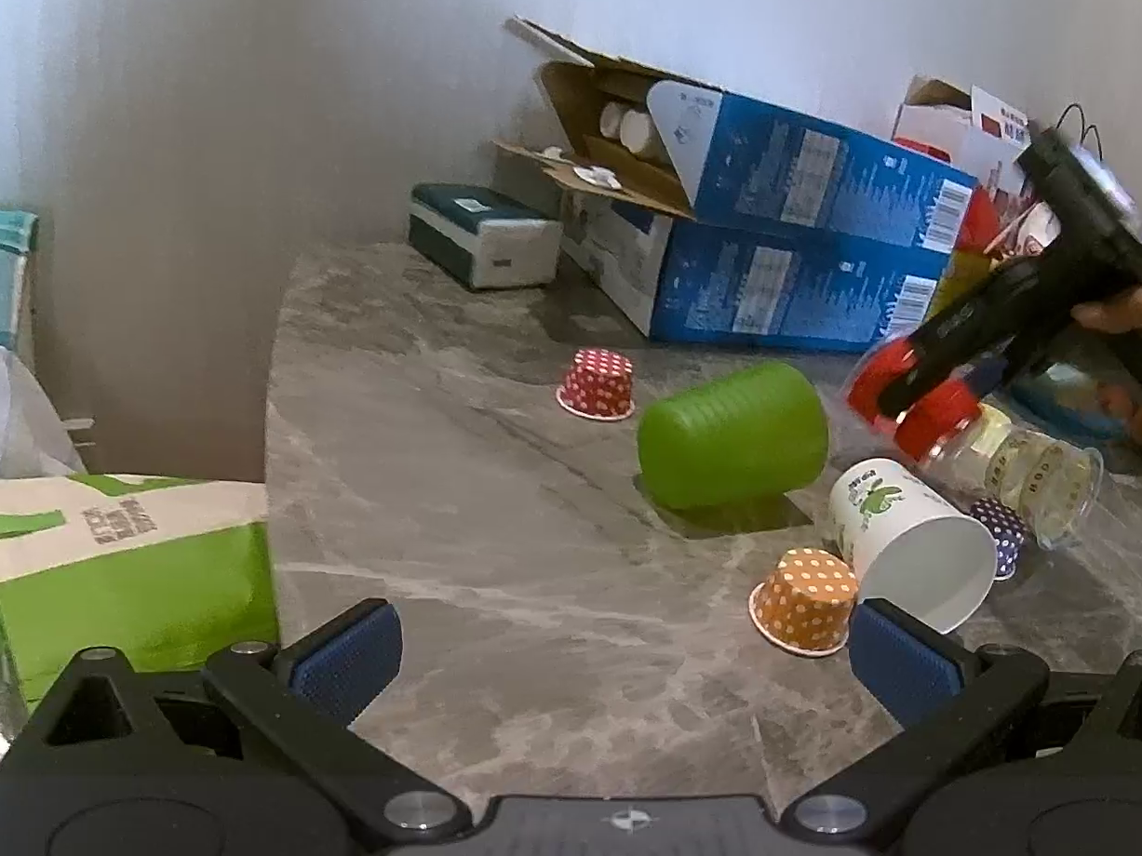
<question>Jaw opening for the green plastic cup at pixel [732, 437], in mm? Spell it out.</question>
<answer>sixty-two millimetres</answer>
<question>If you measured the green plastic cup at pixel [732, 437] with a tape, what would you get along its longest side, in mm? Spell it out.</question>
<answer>ninety-eight millimetres</answer>
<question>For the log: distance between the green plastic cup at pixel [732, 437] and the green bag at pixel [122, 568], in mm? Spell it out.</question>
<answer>three hundred thirty-six millimetres</answer>
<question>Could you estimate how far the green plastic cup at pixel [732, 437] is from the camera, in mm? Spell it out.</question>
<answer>three hundred thirty-one millimetres</answer>
